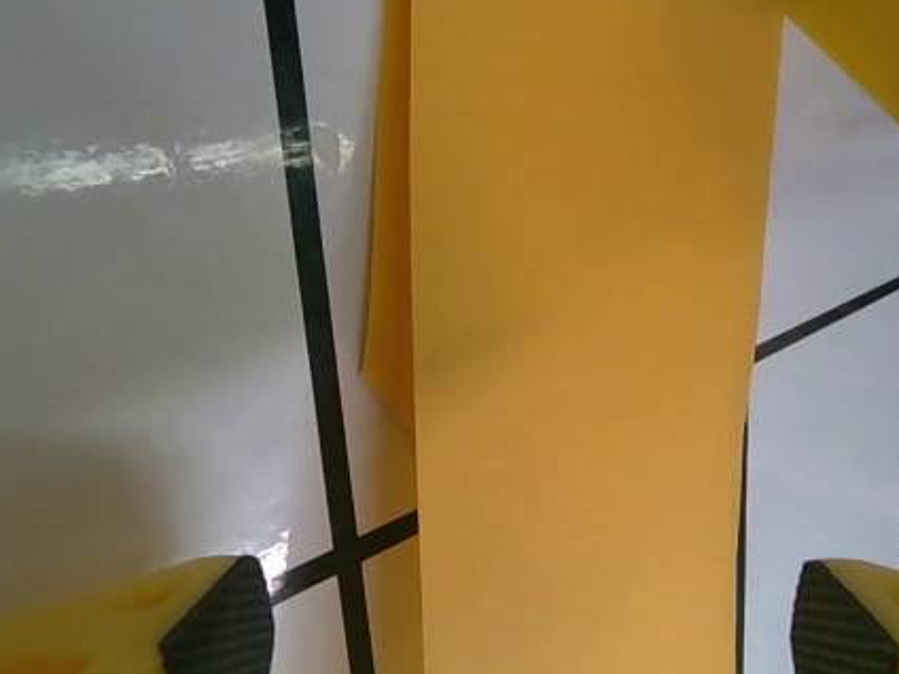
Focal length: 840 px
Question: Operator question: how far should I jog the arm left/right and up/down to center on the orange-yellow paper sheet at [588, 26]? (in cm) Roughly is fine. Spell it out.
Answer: right by one centimetre, up by five centimetres

